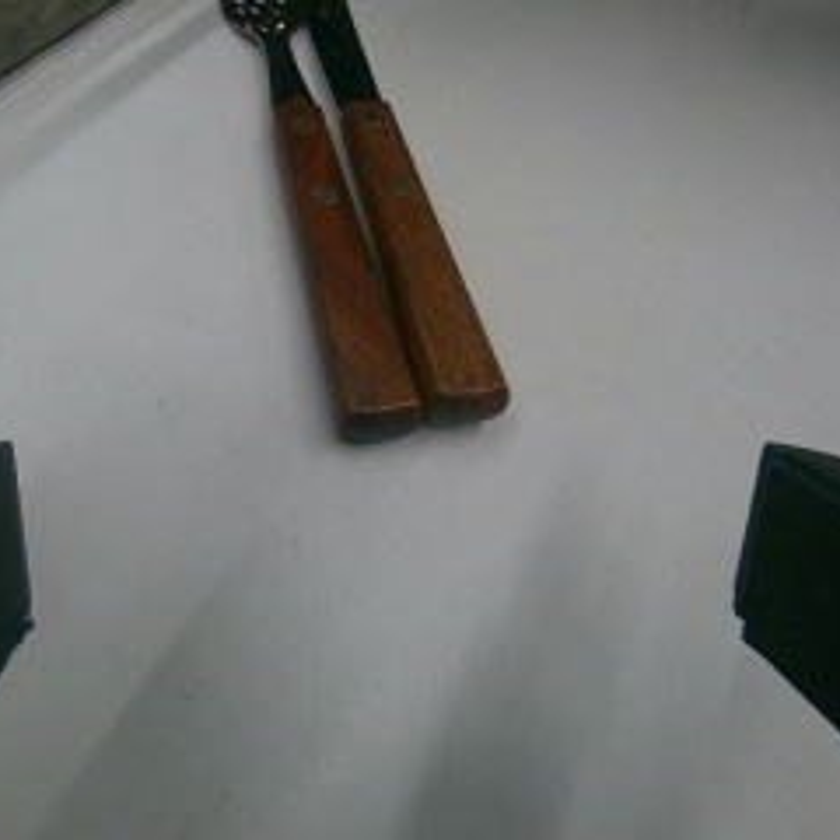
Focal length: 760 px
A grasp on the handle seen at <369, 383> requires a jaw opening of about 1.4 centimeters.
